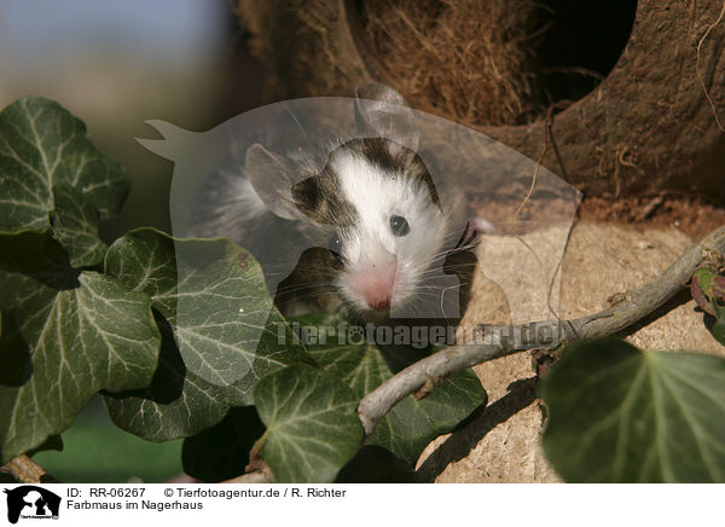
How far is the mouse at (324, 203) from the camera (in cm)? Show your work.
Edges: (192, 227), (491, 227)
Physical size ≈ 4.5 cm
Size in pixels = 491 - 192 = 299 px
Focal length ≈ 1930 px
Distance from the camera = focal length · physical size / size in pixels = 1930 · 4.5 / 299 = 29.0 cm
